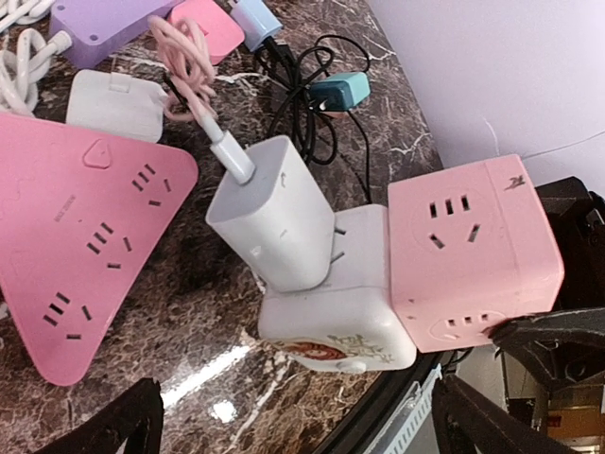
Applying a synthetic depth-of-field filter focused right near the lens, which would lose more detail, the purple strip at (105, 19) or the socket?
the purple strip
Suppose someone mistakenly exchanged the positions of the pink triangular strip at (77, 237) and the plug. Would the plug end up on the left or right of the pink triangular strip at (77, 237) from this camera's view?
left
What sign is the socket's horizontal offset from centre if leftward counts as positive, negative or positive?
negative
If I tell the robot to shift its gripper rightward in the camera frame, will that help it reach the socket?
yes
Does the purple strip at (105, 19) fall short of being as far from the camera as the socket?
no
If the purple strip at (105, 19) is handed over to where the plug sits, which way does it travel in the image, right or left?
right
